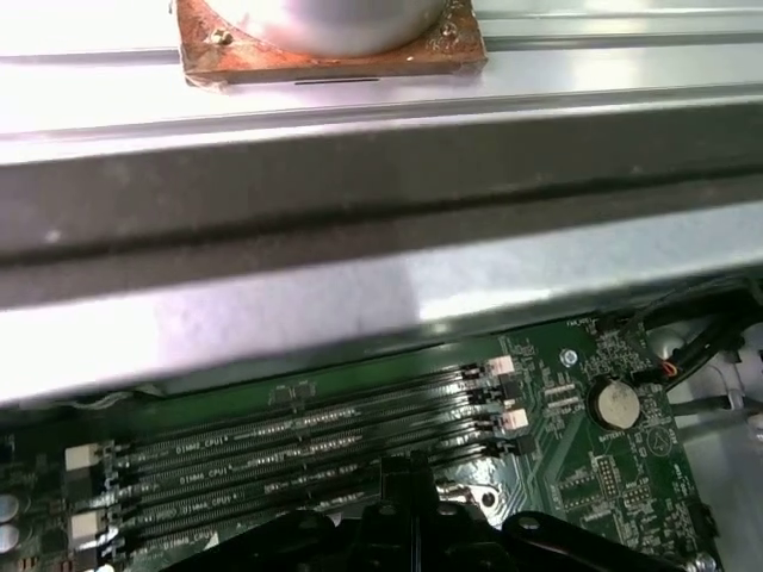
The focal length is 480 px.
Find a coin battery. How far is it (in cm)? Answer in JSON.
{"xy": [618, 405], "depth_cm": 19.9}
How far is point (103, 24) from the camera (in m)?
0.224
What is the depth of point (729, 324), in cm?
23.3
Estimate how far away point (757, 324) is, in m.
0.230
